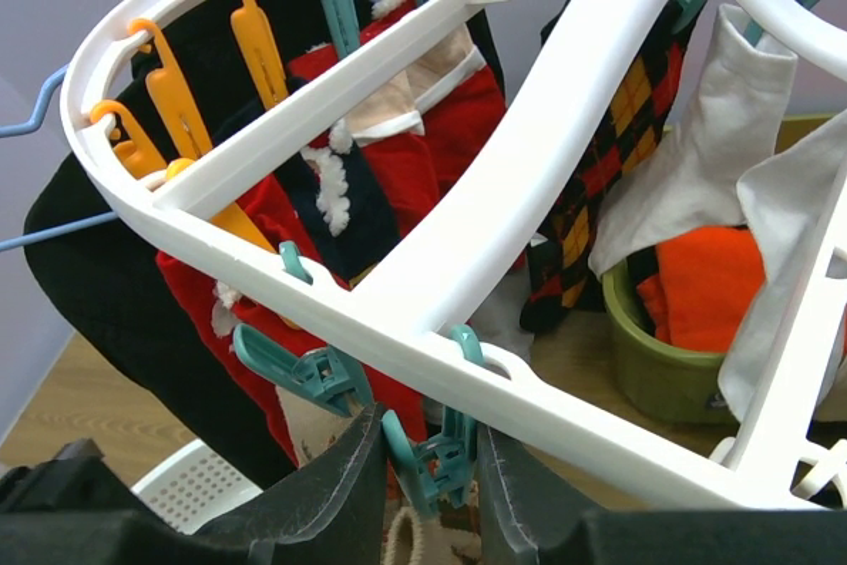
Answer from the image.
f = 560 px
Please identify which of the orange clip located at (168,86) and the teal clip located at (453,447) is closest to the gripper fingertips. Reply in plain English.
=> It's the teal clip that's closer.
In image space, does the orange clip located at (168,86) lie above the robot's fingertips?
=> Yes.
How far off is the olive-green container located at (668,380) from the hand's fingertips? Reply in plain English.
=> 366 millimeters in a straight line.
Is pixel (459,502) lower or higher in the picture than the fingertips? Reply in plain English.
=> Pixel (459,502) is lower in the picture.
